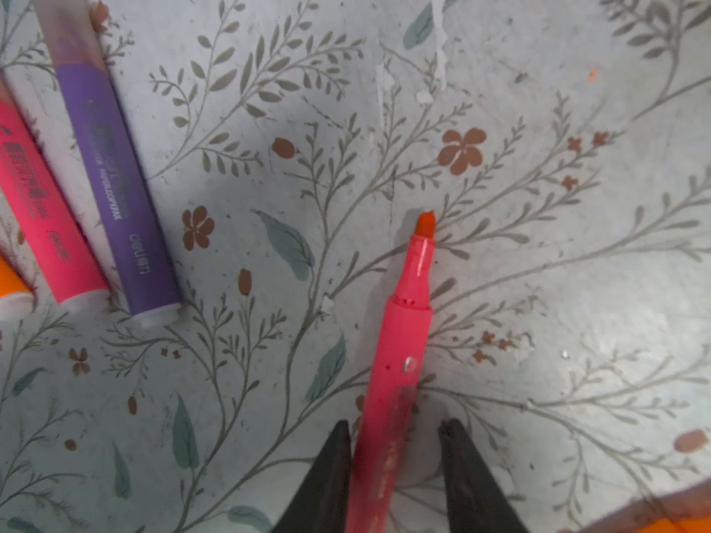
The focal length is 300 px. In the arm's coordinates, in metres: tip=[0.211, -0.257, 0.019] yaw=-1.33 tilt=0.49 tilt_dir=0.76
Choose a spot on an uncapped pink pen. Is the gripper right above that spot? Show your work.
Uncapped pink pen: pixel (400, 351)
Spot straight below the gripper: (393, 439)
Error right in the image: about 0.003 m
Error up in the image: about 0.029 m
Image right, in the arm's axes = (cos(yaw), sin(yaw)) = (cos(-1.33), sin(-1.33)) = (0.238, -0.971)
Image up, in the arm's axes = (-sin(yaw), cos(yaw)) = (0.971, 0.238)
Move = error right * image right + error up * image up = 0.003 * (0.238, -0.971) + 0.029 * (0.971, 0.238) = (0.029, 0.004) m
Target = tip + move = (0.211, -0.257) + (0.029, 0.004) = (0.240, -0.253) m
Distance to move = sqrt(0.029^2 + 0.004^2) = 0.029 m
Lined up (within 0.02 m)? 0.029 >= 0.02, so no
